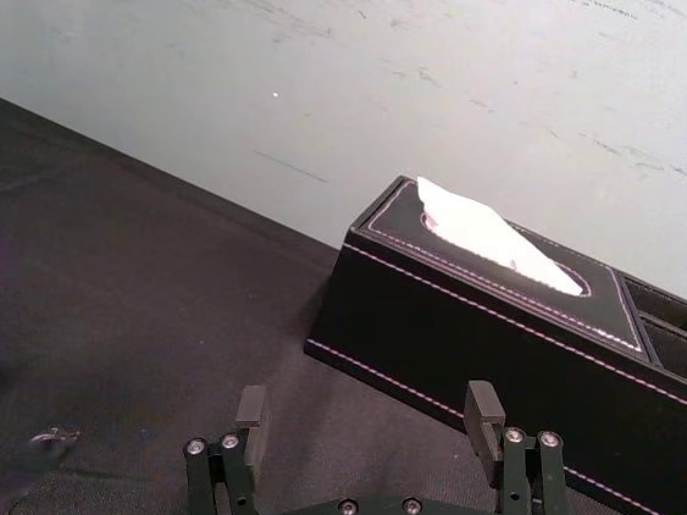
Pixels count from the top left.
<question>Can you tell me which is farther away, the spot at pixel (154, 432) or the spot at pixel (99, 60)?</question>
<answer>The spot at pixel (99, 60).</answer>
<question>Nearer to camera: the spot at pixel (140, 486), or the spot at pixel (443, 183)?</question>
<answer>The spot at pixel (140, 486).</answer>
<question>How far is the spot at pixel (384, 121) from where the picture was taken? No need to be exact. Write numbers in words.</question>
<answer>Six hundred thirty-eight millimetres.</answer>
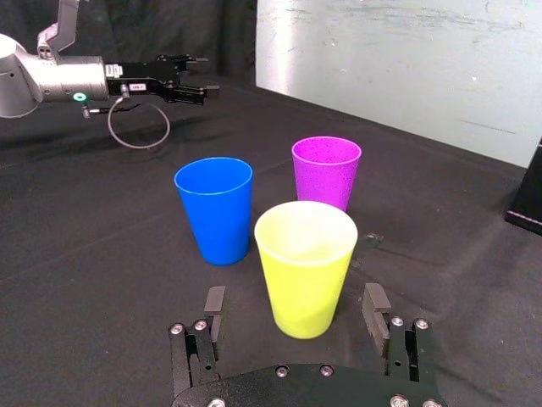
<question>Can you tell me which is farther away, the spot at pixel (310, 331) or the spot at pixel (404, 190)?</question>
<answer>The spot at pixel (404, 190).</answer>
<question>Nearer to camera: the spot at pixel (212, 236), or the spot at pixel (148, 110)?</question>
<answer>The spot at pixel (212, 236).</answer>
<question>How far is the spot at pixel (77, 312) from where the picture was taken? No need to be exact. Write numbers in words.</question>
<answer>Two hundred fifty-nine millimetres.</answer>
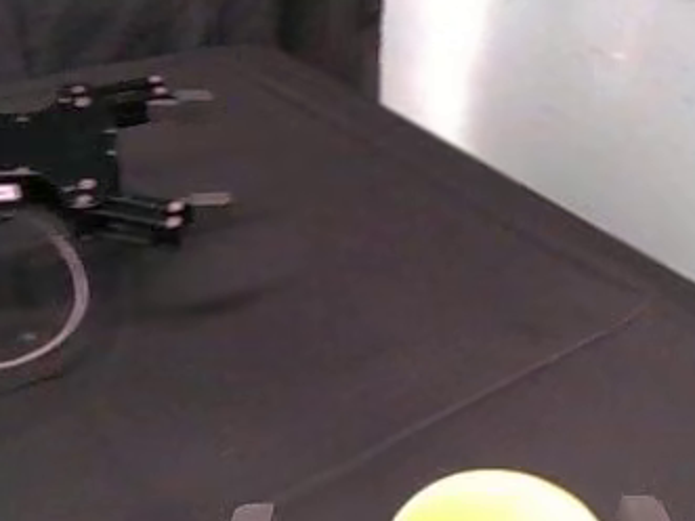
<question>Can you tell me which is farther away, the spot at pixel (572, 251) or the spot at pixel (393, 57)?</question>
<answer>The spot at pixel (393, 57).</answer>
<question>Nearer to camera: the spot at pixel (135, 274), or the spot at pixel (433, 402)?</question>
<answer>The spot at pixel (433, 402).</answer>
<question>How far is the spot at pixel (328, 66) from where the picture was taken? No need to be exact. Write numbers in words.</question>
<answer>Nine hundred sixty-six millimetres.</answer>
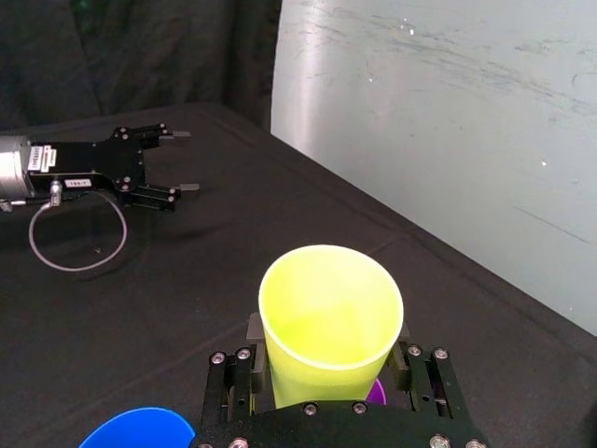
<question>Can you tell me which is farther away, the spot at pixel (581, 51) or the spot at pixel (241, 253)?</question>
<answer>The spot at pixel (581, 51).</answer>
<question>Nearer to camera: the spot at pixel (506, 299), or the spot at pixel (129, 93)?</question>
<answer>The spot at pixel (506, 299).</answer>
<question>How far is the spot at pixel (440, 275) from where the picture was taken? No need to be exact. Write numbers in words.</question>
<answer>Four hundred nineteen millimetres.</answer>
